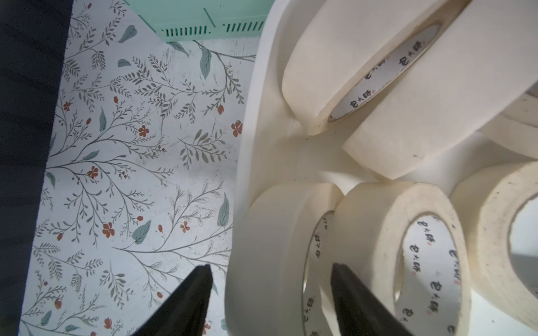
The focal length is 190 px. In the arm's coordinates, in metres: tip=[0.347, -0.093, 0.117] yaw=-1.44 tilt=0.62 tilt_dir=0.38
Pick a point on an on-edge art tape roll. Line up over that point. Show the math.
On-edge art tape roll: pixel (271, 247)
Where the gripper would land: (268, 273)
Error right in the picture: about 0.002 m
Error up in the picture: about 0.014 m
Picture right, in the arm's axes = (cos(yaw), sin(yaw)) = (cos(-1.44), sin(-1.44)) = (0.130, -0.991)
Picture up, in the arm's axes = (-sin(yaw), cos(yaw)) = (0.991, 0.130)
Move = error right * picture right + error up * picture up = 0.002 * (0.130, -0.991) + 0.014 * (0.991, 0.130) = (0.014, 0.000) m
New position = tip + move = (0.347, -0.093) + (0.014, 0.000) = (0.361, -0.093) m
Distance to move = sqrt(0.014^2 + 0.000^2) = 0.014 m
Lined up before moving (within 0.02 m)? 0.014 < 0.02, so yes
